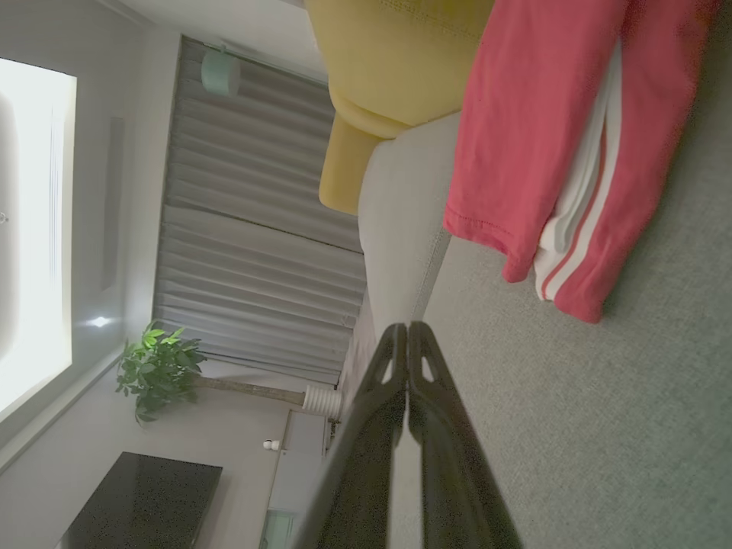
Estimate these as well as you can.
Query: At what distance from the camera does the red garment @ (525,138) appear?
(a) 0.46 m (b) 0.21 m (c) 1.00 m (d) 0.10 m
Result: b
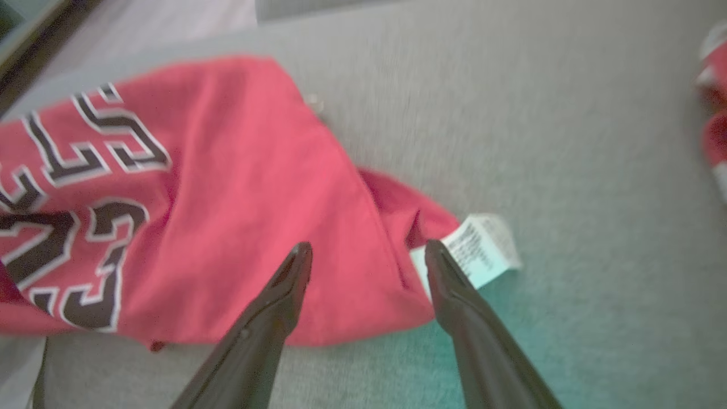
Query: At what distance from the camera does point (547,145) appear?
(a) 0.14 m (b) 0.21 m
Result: a
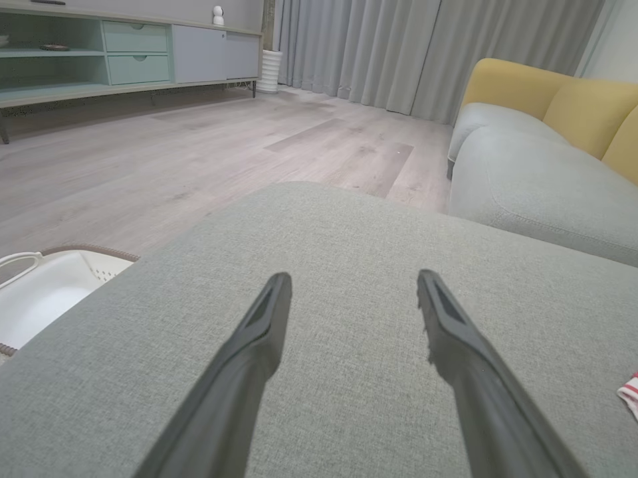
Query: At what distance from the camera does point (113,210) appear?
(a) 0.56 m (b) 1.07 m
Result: b
